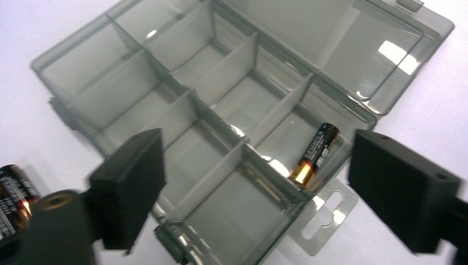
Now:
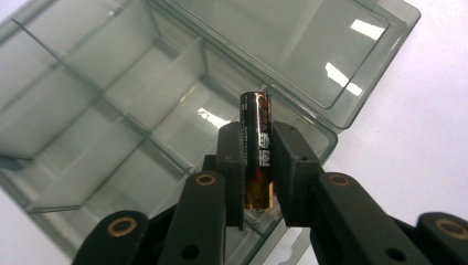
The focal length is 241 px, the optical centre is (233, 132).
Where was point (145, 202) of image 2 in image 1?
[194, 173]
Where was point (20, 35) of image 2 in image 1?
[110, 26]
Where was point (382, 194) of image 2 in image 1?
hidden
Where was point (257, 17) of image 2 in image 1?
[300, 24]
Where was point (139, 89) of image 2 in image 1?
[195, 79]
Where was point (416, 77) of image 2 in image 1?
[450, 82]
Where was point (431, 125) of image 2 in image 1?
[466, 125]
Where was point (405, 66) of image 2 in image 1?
[439, 71]
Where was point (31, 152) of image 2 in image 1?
[103, 124]
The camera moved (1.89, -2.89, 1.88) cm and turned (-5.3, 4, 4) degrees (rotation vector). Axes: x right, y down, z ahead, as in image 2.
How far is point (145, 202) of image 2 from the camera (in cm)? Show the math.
In image 1: (194, 173)
Lens distortion: small
Without the rotation = (194, 173) rotated by (5.3, -4, -4) degrees = (179, 154)
Parallax in y = 154 - 202 = -48 px
Pixels from centre = 154 - 132 = 22 px
Depth = (focal length × move down - pixels from centre × move ahead) / parallax = (241 × (-2.89) - 22 × 1.88) / (-48) = (-696.49 - 41.36) / (-48) = -737.85 / (-48) = 15.4 cm
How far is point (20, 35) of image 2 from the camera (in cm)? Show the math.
In image 1: (110, 26)
Lens distortion: small
Without the rotation = (110, 26) rotated by (5.3, -4, -4) degrees = (73, 3)
Parallax in x = 73 - 20 = 53 px
Pixels from centre = 73 - 233 = -160 px
Depth = (focal length × move right - pixels from centre × move ahead) / parallax = (241 × 1.89 - (-160) × 1.88) / 53 = (455.49 - (-300.8)) / 53 = 756.29 / 53 = 14.3 cm
